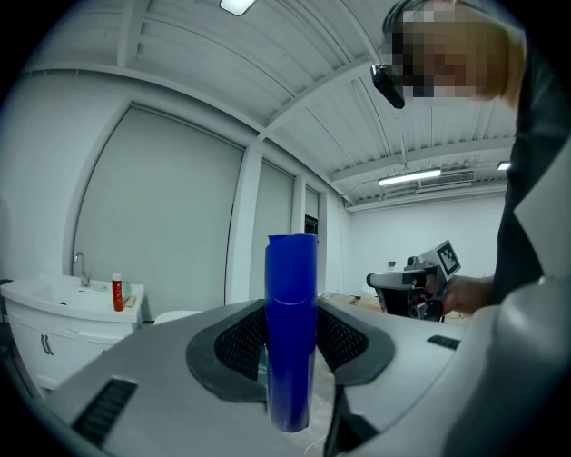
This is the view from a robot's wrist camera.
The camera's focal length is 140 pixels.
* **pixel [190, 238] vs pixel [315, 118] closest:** pixel [190, 238]
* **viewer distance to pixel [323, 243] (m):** 2.66
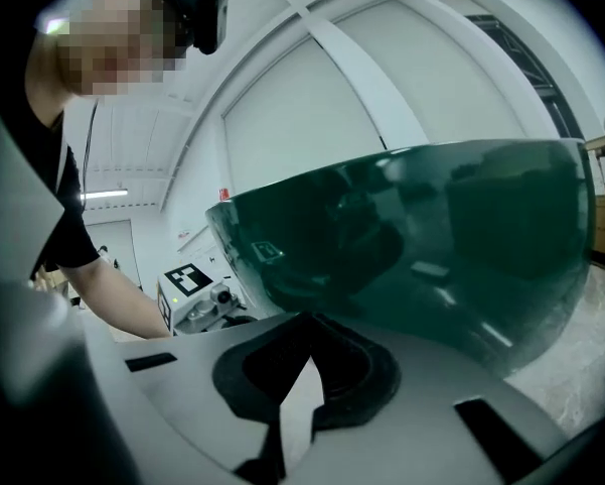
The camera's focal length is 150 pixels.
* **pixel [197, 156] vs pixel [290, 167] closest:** pixel [290, 167]
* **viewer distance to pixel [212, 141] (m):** 1.58
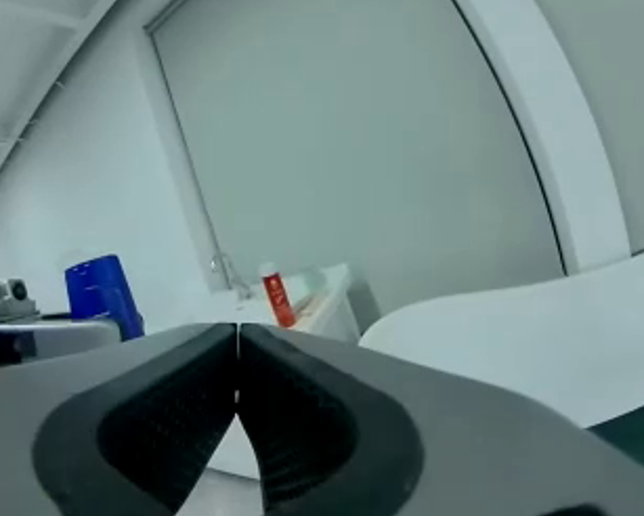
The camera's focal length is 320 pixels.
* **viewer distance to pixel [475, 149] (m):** 1.20
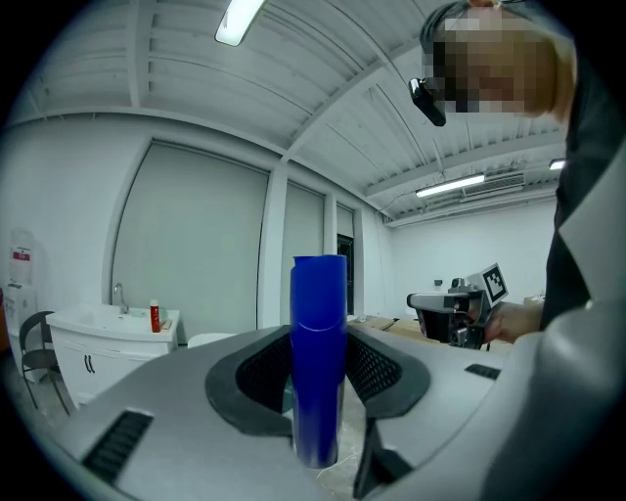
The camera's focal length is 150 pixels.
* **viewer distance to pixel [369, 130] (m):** 1.42
